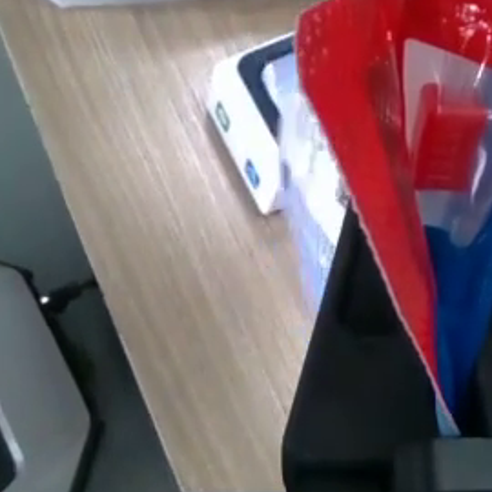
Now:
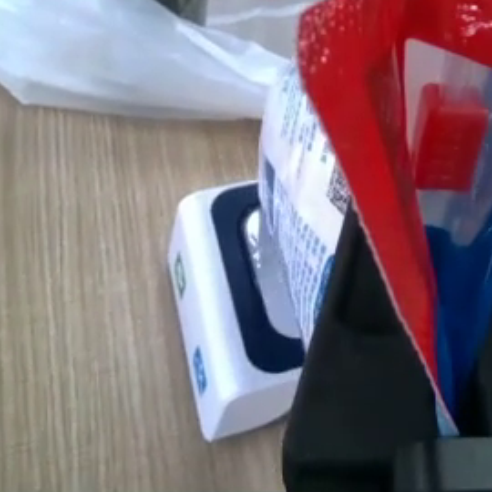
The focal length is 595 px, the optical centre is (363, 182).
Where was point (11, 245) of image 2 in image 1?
[97, 114]
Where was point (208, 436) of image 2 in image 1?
[265, 212]
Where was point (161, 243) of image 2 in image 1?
[198, 96]
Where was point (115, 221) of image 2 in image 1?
[161, 86]
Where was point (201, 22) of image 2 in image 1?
out of view
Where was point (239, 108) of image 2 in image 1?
out of view
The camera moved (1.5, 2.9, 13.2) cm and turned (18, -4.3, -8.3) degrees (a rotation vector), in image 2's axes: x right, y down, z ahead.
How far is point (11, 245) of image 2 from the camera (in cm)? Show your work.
Same point in image 1: (97, 114)
Lens distortion: small
With the camera's turn undone = (97, 114) rotated by (-18, 4.3, 8.3) degrees = (147, 267)
Disparity in x = 147 − 11 = 136 px
Pixels from centre = 147 − 363 = -216 px
Depth = (focal length × move right − pixels from centre × move ahead) / disparity = (595 × 1.5 − (-216) × 13.2) / 136 = (892.5 − (-2851.2)) / 136 = 3743.7 / 136 = 27.5 cm
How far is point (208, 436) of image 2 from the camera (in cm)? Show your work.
Same point in image 1: (265, 212)
Lens distortion: small
With the camera's turn undone = (265, 212) rotated by (-18, 4.3, 8.3) degrees = (288, 395)
Disparity in x = 288 − 208 = 80 px
Pixels from centre = 288 − 363 = -75 px
Depth = (focal length × move right − pixels from centre × move ahead) / disparity = (595 × 1.5 − (-75) × 13.2) / 80 = (892.5 − (-990)) / 80 = 1882.5 / 80 = 23.5 cm
